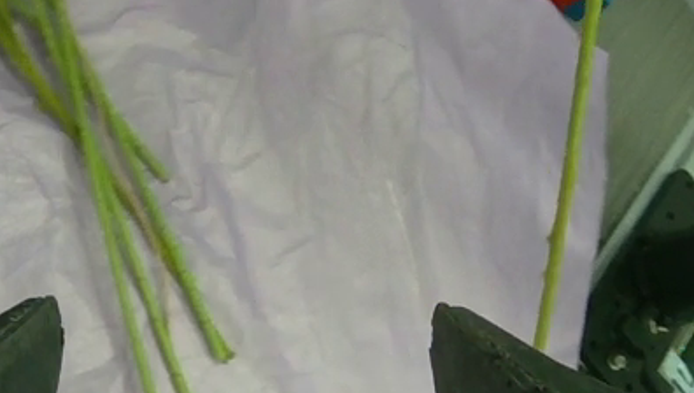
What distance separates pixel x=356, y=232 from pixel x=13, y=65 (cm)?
21.3
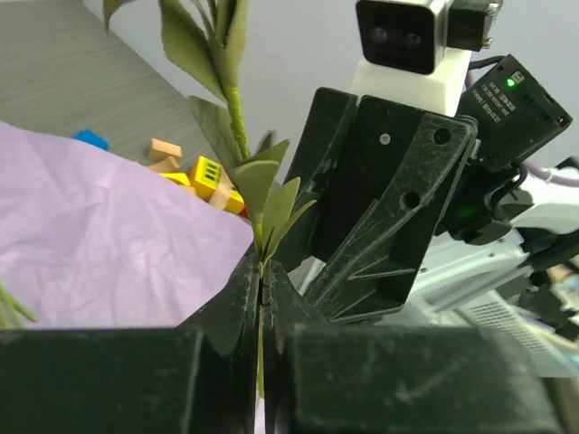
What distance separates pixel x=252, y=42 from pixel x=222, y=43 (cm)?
66.6
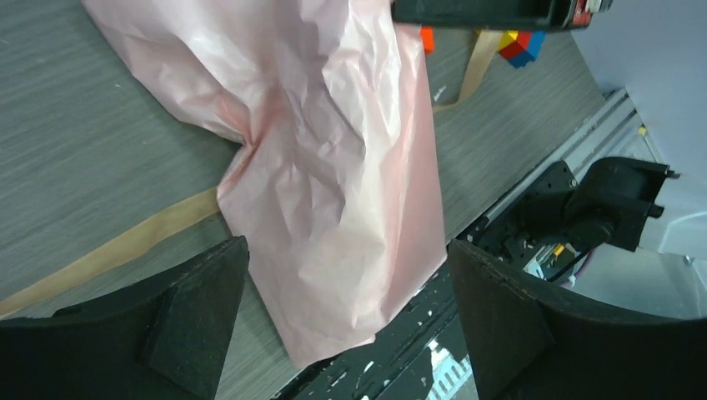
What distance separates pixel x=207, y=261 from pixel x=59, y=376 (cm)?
5.8
